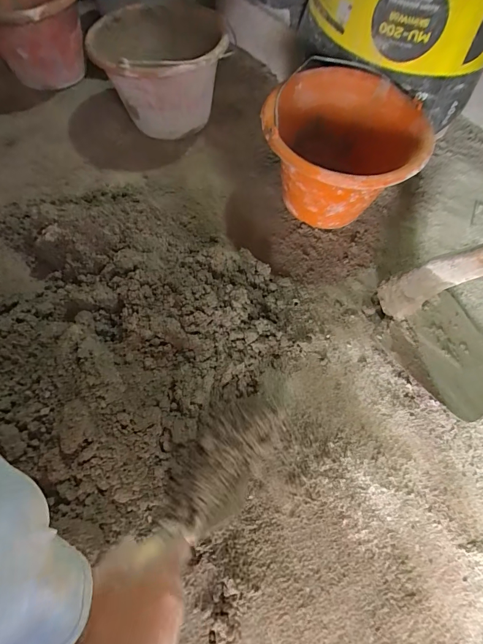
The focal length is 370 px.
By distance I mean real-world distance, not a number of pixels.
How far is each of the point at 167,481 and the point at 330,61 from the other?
69.4 centimetres

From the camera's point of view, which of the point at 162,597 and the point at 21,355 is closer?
the point at 162,597

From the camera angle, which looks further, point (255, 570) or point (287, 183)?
point (287, 183)

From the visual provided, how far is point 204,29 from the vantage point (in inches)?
28.55

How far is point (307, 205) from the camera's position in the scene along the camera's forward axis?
63.3cm

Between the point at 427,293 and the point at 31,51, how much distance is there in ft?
2.788

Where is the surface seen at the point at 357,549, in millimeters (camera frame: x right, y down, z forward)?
(139, 274, 443)

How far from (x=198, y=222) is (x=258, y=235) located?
11.2 centimetres

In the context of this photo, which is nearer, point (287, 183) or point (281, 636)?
point (281, 636)

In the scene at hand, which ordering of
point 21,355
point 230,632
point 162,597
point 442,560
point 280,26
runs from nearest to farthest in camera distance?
1. point 162,597
2. point 230,632
3. point 442,560
4. point 21,355
5. point 280,26

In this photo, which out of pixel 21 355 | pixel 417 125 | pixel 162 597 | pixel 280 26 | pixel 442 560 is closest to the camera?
pixel 162 597

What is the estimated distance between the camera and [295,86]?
2.016ft

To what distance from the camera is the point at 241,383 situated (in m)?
0.496

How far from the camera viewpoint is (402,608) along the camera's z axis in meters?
0.419

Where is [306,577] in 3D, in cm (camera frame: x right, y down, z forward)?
(7.6, 29.6, 42.7)

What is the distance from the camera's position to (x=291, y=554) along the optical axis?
436 millimetres

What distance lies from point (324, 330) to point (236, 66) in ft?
2.198

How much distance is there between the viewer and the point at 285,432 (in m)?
0.499

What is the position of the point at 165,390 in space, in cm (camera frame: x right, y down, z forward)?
(-10.2, 9.2, 49.5)

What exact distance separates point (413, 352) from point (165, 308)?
0.375 meters

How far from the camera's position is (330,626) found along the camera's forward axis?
1.338 ft

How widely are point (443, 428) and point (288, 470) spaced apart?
229 millimetres

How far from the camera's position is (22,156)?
723 mm
